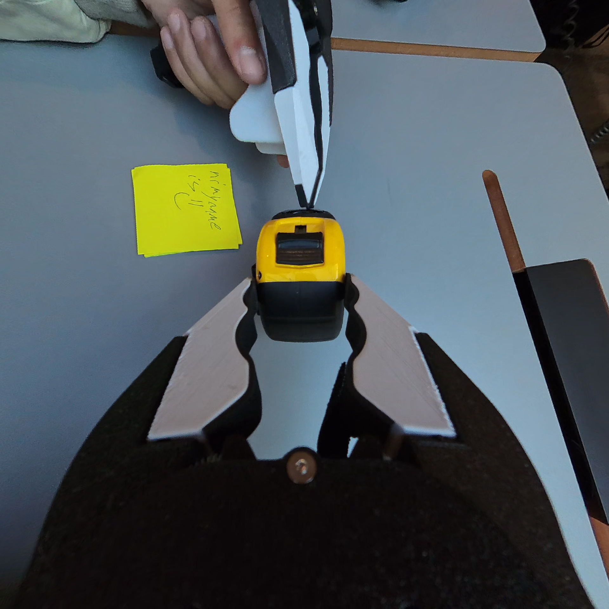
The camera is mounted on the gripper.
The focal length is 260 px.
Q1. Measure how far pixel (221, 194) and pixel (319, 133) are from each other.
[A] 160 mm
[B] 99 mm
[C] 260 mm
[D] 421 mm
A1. B

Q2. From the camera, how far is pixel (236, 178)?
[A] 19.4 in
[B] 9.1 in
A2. B

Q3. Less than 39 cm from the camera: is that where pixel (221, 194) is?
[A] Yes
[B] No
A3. A

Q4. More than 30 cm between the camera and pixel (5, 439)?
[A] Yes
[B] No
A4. B

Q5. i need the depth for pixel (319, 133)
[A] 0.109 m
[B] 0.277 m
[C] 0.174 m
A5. C

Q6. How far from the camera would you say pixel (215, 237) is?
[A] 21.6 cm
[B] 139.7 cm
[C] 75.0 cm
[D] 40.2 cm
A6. A

